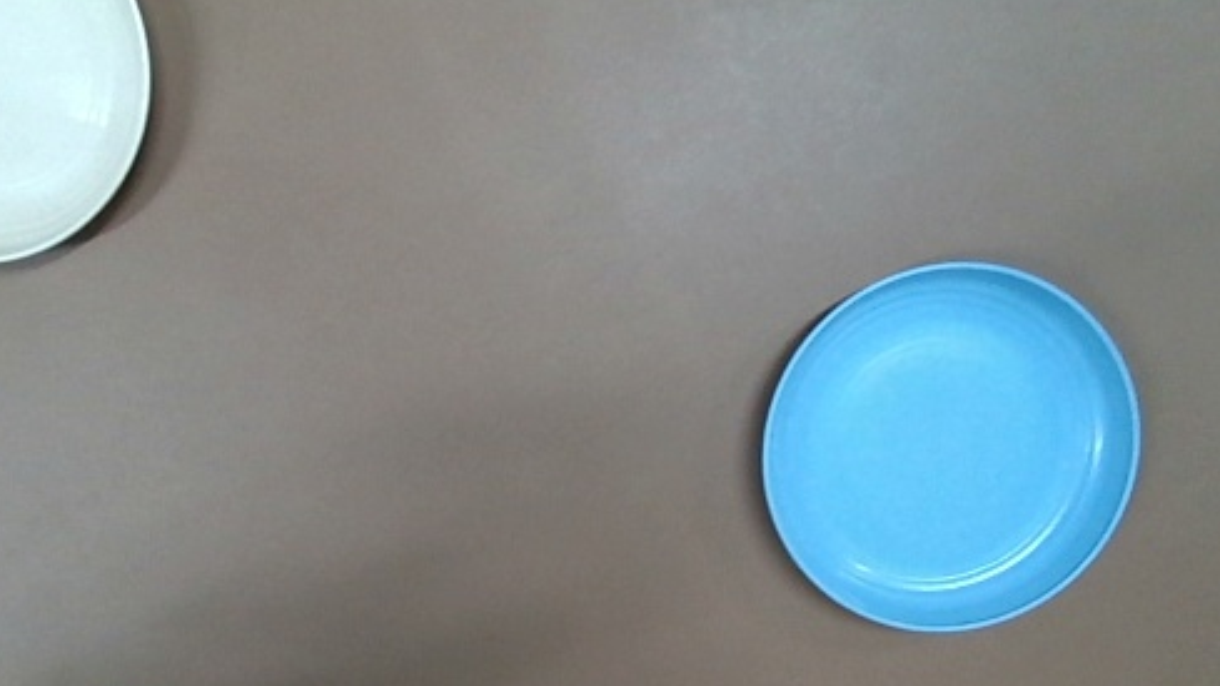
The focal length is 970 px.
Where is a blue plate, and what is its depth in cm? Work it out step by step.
Location: (954, 417)
Opposite edges: (764, 446), (1138, 446)
Span in the image = 1138 - 764 = 374 px
Real span ≈ 19.6 cm
Distance = focal length · real span / span in the image = 970 · 19.6 / 374 = 50.8 cm
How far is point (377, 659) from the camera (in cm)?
55.8
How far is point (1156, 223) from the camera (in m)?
0.506
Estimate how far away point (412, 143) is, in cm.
50.8
